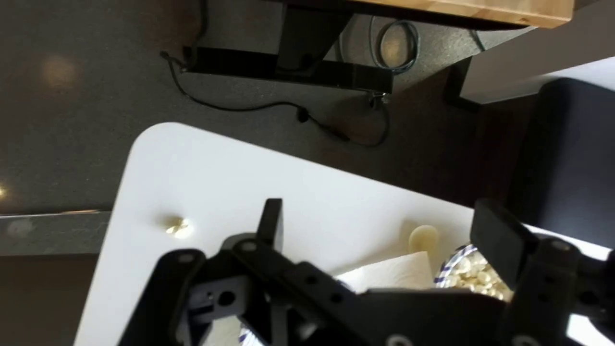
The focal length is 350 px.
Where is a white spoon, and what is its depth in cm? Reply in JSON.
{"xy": [424, 238], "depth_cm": 43.9}
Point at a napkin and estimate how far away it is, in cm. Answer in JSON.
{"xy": [396, 274], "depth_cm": 43.7}
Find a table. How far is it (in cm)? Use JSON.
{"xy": [216, 178], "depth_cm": 40.7}
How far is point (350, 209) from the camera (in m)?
0.430
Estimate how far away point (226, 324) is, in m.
0.408
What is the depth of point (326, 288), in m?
0.088
